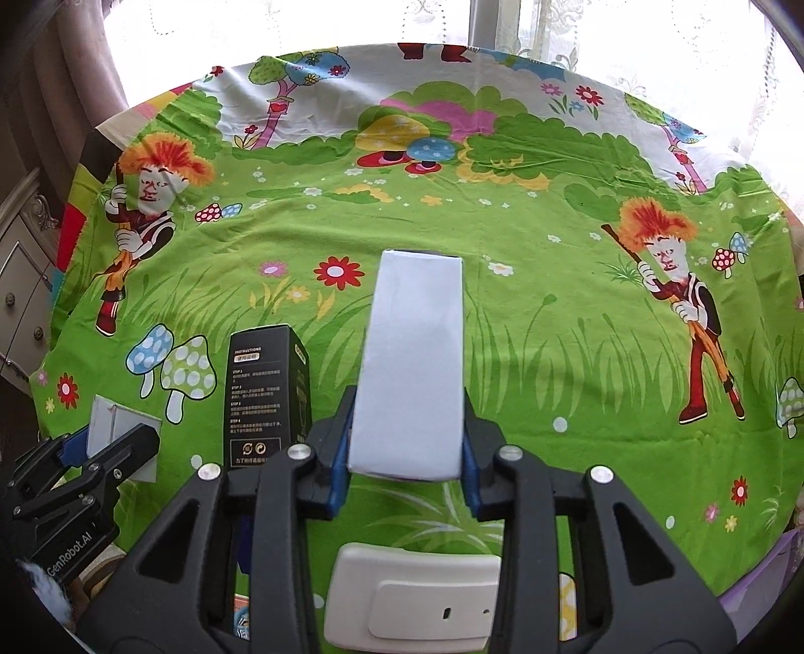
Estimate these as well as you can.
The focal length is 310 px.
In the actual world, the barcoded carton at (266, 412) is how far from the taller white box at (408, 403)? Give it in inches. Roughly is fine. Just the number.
3
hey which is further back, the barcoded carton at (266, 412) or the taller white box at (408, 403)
barcoded carton
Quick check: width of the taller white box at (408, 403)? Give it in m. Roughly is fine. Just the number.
0.03
